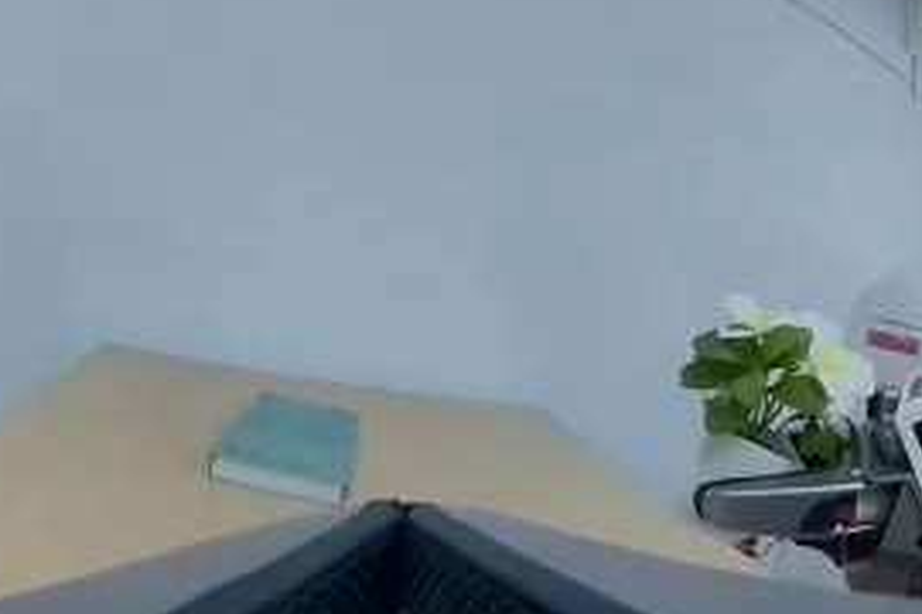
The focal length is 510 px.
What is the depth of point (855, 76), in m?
1.384
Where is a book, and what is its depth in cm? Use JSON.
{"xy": [285, 445], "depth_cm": 64.3}
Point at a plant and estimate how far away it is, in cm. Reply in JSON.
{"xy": [776, 380], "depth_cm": 25.3}
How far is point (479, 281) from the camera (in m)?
1.166
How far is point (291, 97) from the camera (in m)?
1.054
